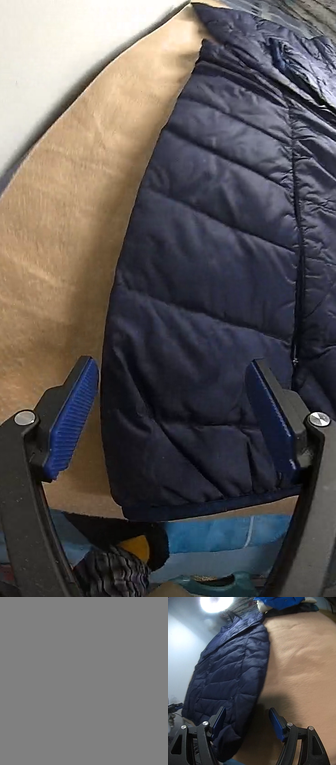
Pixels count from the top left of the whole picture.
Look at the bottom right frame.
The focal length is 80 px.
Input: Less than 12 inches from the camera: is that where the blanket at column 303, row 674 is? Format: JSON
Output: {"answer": true}
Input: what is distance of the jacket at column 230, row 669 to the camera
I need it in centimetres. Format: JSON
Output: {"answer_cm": 22.5}
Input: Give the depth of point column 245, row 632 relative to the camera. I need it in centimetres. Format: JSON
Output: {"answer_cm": 28.8}
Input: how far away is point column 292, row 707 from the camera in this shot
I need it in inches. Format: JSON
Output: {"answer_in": 4.8}
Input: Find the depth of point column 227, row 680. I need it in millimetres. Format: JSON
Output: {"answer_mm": 214}
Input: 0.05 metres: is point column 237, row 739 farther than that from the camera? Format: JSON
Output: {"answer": true}
